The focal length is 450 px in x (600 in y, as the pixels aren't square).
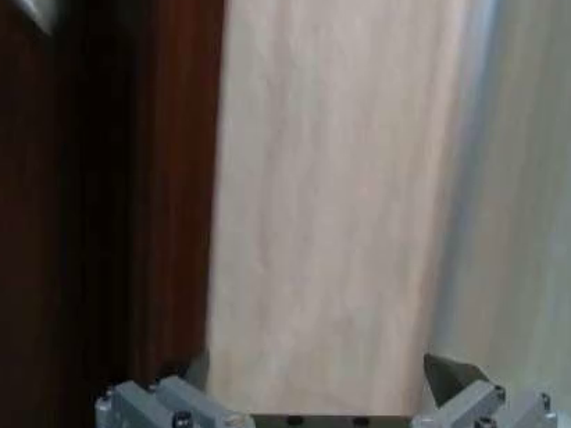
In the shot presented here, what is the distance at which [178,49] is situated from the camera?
38.4cm

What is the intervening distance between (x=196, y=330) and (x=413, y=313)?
0.482 meters

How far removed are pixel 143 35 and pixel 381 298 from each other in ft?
1.567

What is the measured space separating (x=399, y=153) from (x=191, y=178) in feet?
1.199

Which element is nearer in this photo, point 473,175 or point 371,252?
point 371,252

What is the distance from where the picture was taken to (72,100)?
1.443ft

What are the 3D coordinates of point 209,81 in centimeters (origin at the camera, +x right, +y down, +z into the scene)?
(-6.8, -8.8, 40.1)

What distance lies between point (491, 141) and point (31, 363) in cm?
69.6

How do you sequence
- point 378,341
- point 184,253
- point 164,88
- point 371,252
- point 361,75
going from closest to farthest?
point 164,88 → point 184,253 → point 361,75 → point 371,252 → point 378,341

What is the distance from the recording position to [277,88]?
1.590ft

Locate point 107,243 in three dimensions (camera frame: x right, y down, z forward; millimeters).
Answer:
(-175, 22, 448)

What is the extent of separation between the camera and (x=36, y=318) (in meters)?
0.460

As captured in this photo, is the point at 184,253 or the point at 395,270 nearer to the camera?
the point at 184,253

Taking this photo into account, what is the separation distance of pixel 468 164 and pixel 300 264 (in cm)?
36.7

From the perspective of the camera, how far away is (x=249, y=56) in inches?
17.80

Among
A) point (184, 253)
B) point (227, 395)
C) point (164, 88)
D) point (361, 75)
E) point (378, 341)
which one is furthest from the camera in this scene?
point (378, 341)

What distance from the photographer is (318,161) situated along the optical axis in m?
0.553

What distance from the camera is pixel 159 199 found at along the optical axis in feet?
1.324

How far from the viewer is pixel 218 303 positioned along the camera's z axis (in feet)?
1.597

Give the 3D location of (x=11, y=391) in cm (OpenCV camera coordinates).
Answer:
(-27.6, 13.4, 45.8)

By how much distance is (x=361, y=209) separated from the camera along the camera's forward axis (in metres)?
0.634

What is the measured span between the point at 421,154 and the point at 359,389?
0.300 metres

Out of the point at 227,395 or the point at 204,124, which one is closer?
the point at 204,124
